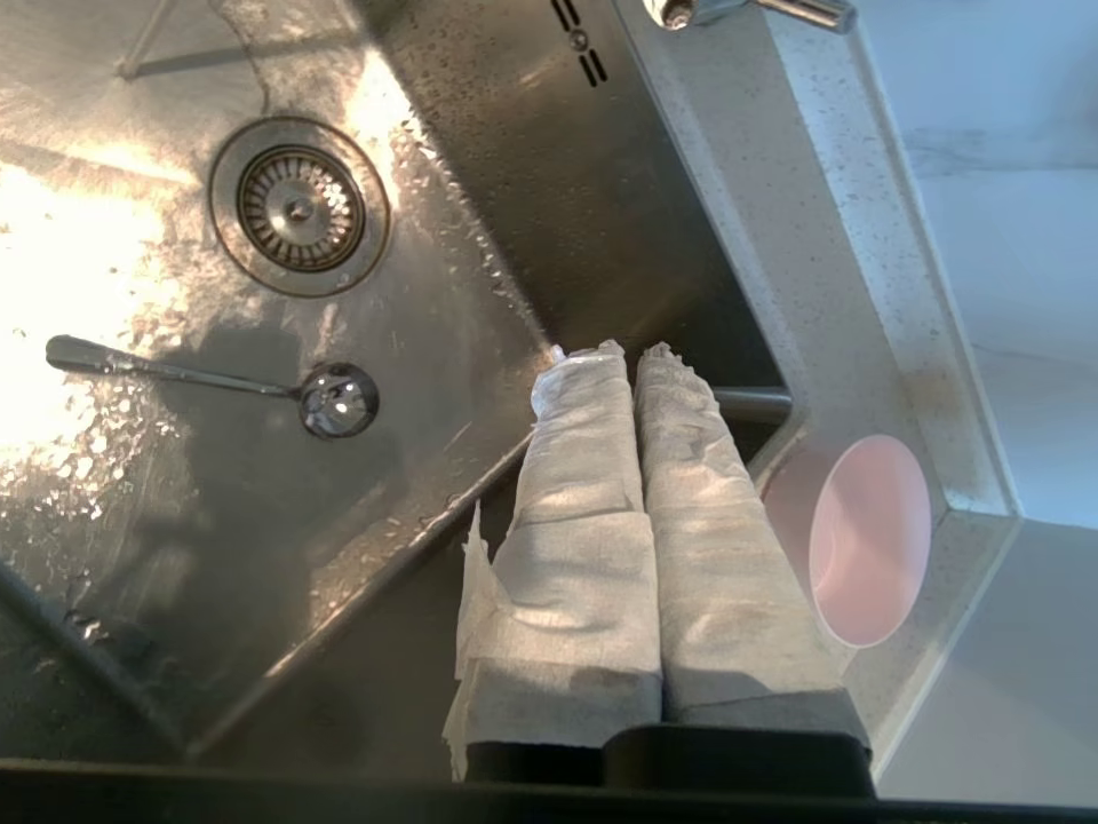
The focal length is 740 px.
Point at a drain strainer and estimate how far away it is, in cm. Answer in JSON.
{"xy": [301, 207], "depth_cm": 49.5}
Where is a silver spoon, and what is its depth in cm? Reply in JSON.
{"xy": [336, 398], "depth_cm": 50.8}
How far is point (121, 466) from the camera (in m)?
0.431
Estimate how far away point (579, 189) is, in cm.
48.3
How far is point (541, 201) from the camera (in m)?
0.509
